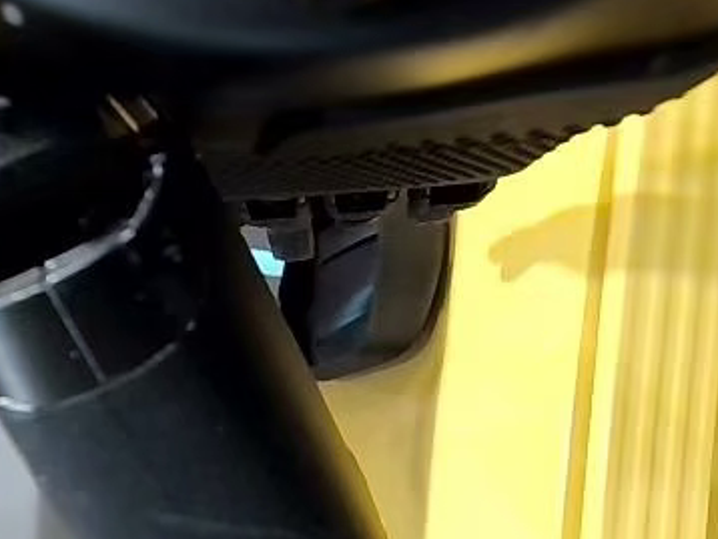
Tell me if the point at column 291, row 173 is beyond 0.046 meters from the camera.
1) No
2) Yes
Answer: 2)
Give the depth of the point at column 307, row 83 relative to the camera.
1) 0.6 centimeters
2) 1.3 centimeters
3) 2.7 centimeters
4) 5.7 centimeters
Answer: 4)
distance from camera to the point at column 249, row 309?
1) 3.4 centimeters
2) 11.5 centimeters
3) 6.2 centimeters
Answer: 3)
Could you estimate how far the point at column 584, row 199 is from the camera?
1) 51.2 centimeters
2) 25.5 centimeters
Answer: 2)
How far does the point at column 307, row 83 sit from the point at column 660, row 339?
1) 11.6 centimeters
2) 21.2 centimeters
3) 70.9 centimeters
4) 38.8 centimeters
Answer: 2)
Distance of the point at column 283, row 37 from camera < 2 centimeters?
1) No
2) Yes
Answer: 1)
